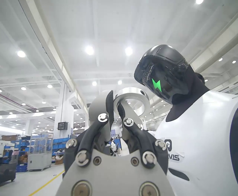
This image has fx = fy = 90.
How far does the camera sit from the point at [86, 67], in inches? 216.5 inches
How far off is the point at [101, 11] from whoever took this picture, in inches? 136.4 inches
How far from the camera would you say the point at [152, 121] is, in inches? 381.9 inches
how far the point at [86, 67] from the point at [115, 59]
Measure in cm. 183.9 centimetres
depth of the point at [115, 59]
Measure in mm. 5334 millimetres
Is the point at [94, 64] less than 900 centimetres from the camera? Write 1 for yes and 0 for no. 1
